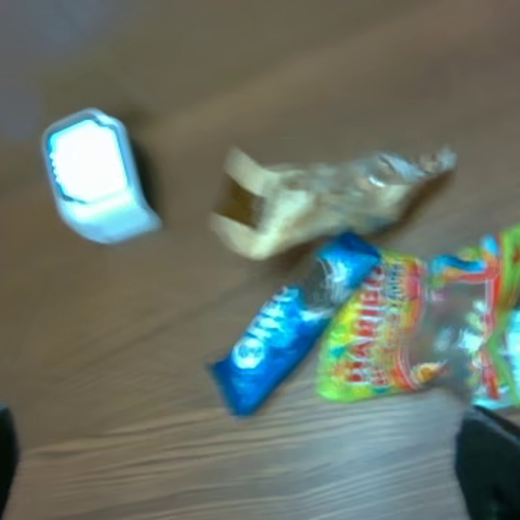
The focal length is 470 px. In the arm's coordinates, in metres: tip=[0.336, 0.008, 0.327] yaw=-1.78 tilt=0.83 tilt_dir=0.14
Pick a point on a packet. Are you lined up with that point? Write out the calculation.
Packet: at (291, 319)
Where the gripper would land if lowered straight down: (379, 424)
Offset right in the picture ~ -0.067 m
Offset up in the picture ~ 0.089 m
Picture right, in the arm's axes = (cos(yaw), sin(yaw)) = (cos(-1.78), sin(-1.78)) = (-0.208, -0.978)
Picture up, in the arm's axes = (-sin(yaw), cos(yaw)) = (0.978, -0.208)
Move = offset right * picture right + offset up * picture up = -0.067 * (-0.208, -0.978) + 0.089 * (0.978, -0.208) = (0.101, 0.047) m
Goal = tip + move = (0.336, 0.008) + (0.101, 0.047) = (0.437, 0.055) m
Distance to move = sqrt(0.101**2 + 0.047**2) = 0.111 m
Lined up (within 0.02 m)? 0.111 >= 0.02, so no
